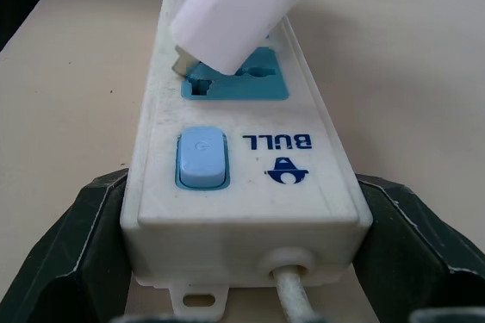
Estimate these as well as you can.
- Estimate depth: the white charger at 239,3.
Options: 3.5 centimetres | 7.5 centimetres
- 7.5 centimetres
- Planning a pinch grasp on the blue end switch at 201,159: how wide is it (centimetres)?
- 1.2 centimetres
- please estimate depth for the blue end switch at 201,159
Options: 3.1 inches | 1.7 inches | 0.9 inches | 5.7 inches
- 3.1 inches
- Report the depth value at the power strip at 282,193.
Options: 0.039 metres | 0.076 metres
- 0.076 metres
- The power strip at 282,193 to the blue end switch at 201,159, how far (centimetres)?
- 2.0 centimetres
